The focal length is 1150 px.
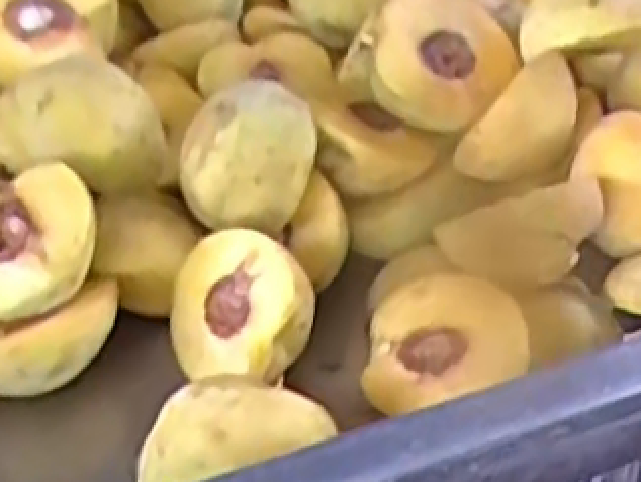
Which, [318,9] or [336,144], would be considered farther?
[318,9]

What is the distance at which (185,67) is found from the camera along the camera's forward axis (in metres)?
0.570

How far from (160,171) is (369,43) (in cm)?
10.8

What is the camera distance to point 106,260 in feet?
1.529

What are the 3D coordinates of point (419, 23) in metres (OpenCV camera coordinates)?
(0.043, -0.094, 0.499)

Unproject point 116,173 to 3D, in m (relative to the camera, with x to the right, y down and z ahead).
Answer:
(-0.083, -0.028, 0.479)

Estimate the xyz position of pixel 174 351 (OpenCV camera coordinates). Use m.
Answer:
(-0.057, 0.044, 0.463)

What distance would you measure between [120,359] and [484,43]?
0.203 metres

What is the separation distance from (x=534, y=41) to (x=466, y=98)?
0.049 m

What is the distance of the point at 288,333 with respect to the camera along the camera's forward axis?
433mm

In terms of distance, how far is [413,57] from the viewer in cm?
48.7

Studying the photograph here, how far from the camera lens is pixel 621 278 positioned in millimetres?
439

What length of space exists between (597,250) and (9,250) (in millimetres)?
234

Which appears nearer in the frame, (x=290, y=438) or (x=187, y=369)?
(x=290, y=438)

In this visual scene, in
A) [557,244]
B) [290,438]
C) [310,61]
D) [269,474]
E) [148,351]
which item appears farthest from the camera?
[310,61]

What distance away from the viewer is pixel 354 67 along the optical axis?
509mm

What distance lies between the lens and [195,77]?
56.4cm

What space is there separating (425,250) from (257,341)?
0.286 feet

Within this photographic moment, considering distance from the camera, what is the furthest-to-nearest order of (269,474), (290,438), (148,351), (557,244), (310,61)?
(310,61), (148,351), (557,244), (290,438), (269,474)

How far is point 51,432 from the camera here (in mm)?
452

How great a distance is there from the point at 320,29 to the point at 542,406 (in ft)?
0.895

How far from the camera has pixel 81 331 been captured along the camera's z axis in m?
0.430
